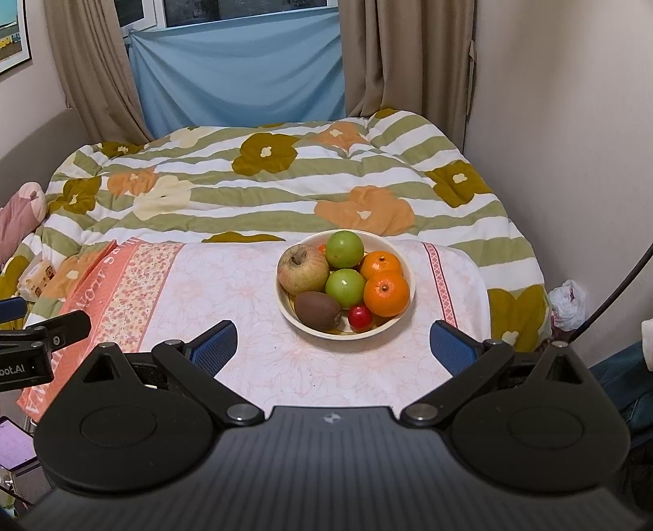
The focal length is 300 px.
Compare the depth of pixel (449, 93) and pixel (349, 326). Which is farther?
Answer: pixel (449, 93)
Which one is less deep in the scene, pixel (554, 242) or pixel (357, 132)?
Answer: pixel (554, 242)
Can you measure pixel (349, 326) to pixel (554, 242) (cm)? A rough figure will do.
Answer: about 88 centimeters
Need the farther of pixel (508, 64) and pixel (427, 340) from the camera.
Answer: pixel (508, 64)
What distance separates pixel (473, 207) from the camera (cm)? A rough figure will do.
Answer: about 83 centimeters
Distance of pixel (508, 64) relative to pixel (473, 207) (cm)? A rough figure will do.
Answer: about 69 centimeters
